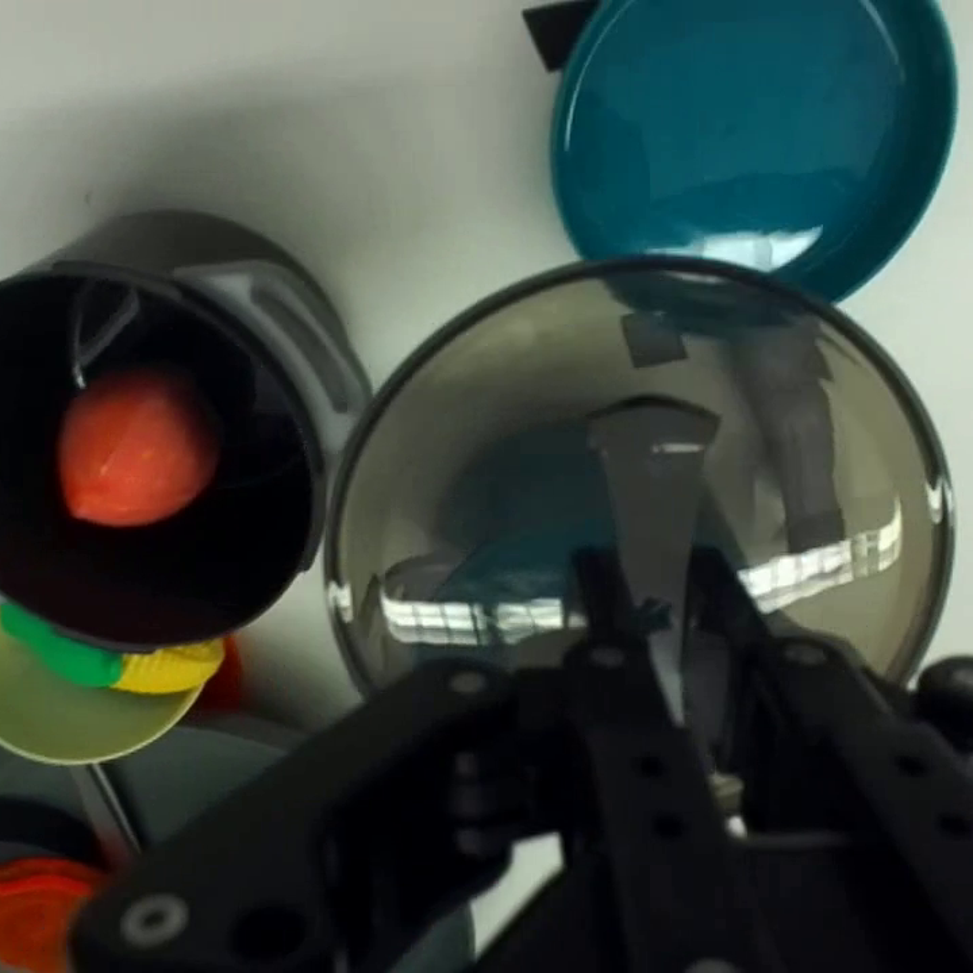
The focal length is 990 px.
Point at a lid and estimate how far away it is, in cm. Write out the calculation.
Location: (554, 396)
Edge pixels: (337, 477), (944, 464)
Size in pixels = √((944 - 337)² + (477 - 464)²) = 607 px
Actual size ≈ 10.7 cm
Depth = focal length · actual size / size in pixels = 990 · 10.7 / 607 = 17.5 cm
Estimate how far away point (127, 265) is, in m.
0.245
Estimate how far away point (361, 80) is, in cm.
29.8
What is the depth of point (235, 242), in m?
0.297
